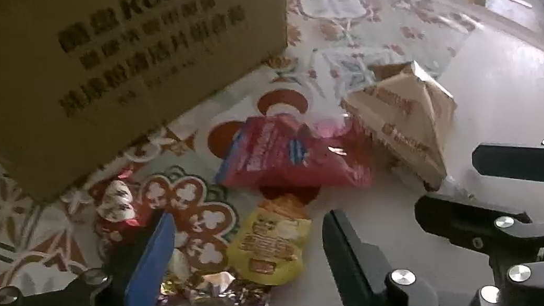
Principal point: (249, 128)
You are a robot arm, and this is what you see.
Estimate the offset from the camera to the yellow snack pouch in cm, expressed along x right, y up, z backward. (0.7, -5.0, -12.7)
